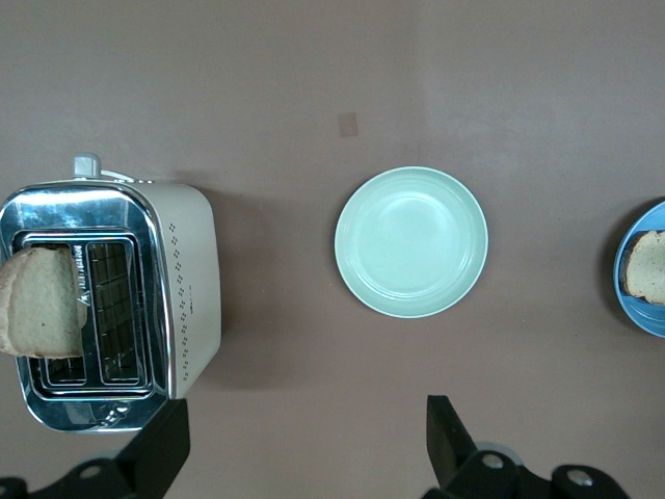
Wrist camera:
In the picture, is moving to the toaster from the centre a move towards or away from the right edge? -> away from
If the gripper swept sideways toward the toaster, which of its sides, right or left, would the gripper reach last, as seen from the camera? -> left
